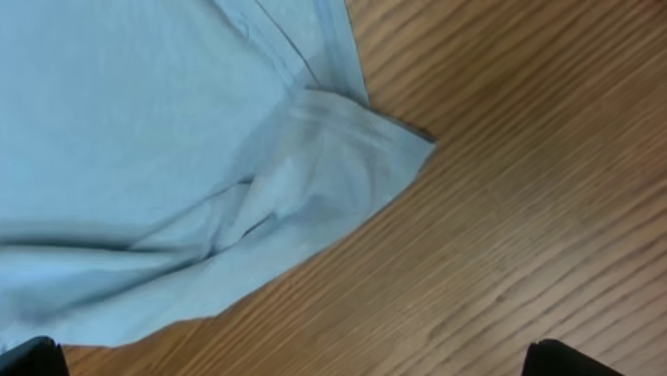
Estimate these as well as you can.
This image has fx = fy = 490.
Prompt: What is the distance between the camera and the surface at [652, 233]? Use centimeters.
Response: 27.1 cm from the camera.

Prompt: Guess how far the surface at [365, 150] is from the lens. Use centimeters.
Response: Around 27.1 cm.

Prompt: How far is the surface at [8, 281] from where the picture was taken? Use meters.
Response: Maybe 0.320 m.

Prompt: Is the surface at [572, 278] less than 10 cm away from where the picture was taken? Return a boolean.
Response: False

